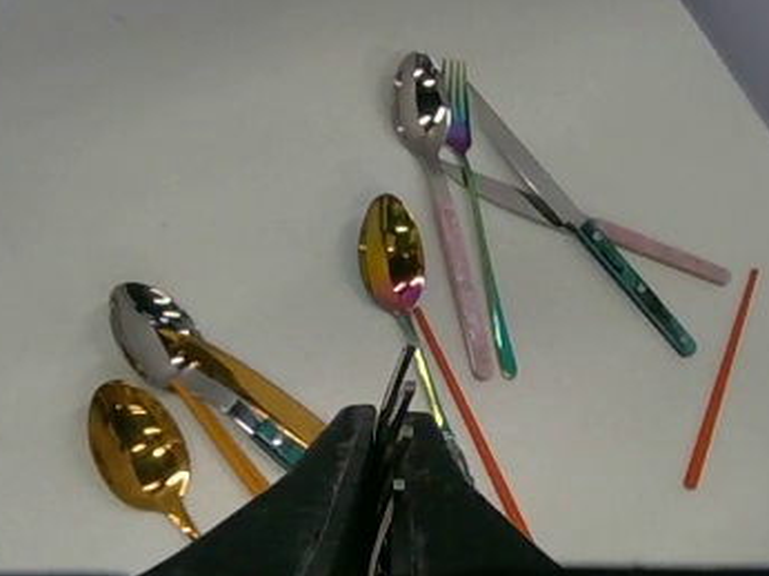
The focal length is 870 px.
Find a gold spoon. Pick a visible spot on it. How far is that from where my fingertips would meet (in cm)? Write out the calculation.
Where the fingertips would meet: pixel (388, 428), depth ≈ 14.9 cm
Gold spoon: pixel (134, 439), depth ≈ 39.6 cm
Ahead = object depth − fingertip depth = 39.6 − 14.9 = 24.7 cm
Right of the fingertips ≈ -12.5 cm
Down from the fingertips ≈ 3.3 cm
Straight-line distance = √(ahead² + right² + down²) = √(24.7² + (-12.5)² + 3.3²) = 27.9 cm
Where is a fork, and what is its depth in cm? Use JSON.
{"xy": [456, 72], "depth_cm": 57.9}
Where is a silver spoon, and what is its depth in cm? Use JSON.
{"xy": [421, 103], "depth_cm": 53.8}
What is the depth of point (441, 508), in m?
0.098
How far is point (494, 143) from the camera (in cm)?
57.8
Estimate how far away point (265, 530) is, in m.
0.091
